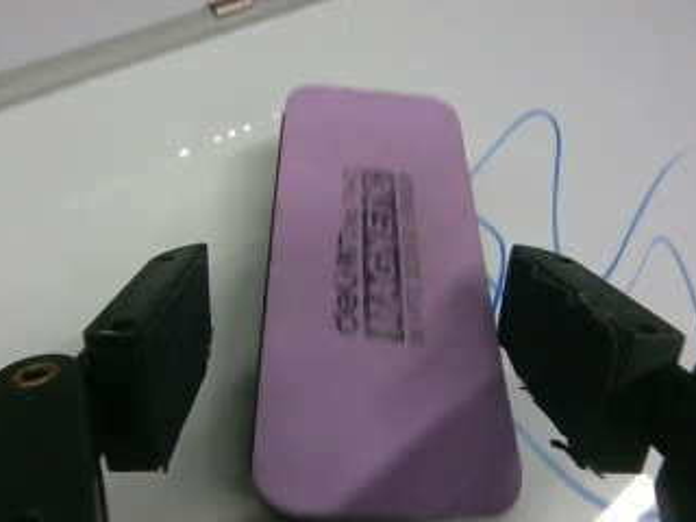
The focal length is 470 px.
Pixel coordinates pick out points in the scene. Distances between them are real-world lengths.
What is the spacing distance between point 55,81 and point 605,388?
0.19 meters

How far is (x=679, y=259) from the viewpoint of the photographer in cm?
16.3

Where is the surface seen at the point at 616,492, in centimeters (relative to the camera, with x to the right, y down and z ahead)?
(6.6, 5.7, 12.0)

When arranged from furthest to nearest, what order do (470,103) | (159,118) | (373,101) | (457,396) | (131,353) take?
(470,103) > (159,118) > (373,101) > (457,396) > (131,353)

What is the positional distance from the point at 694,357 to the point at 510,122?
10.0 centimetres

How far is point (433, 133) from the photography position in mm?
136

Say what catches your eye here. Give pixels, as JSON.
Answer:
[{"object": "purple eraser", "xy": [379, 305]}]

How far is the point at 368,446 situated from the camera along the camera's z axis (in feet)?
0.29

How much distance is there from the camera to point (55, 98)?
0.16m

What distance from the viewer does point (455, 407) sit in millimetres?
97

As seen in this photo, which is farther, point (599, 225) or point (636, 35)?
point (636, 35)

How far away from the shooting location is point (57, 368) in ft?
0.21

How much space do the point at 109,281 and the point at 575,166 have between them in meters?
0.16

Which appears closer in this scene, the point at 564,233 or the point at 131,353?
the point at 131,353

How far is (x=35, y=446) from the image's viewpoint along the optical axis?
0.05m

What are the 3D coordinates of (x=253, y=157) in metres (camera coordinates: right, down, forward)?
(-0.032, -0.035, 0.158)

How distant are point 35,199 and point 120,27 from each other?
9.9 centimetres

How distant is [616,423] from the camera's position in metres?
0.07
